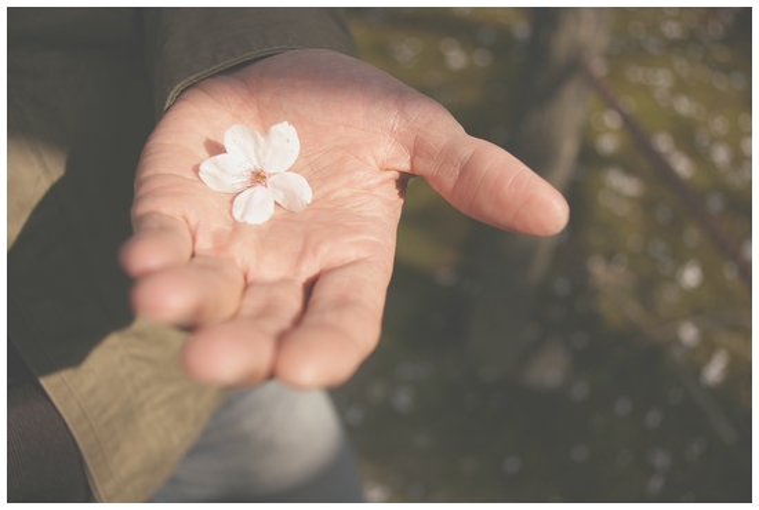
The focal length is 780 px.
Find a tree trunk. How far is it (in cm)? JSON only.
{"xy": [551, 160], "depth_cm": 187.8}
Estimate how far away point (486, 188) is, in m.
1.051
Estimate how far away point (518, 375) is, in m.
2.331
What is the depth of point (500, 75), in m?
2.729
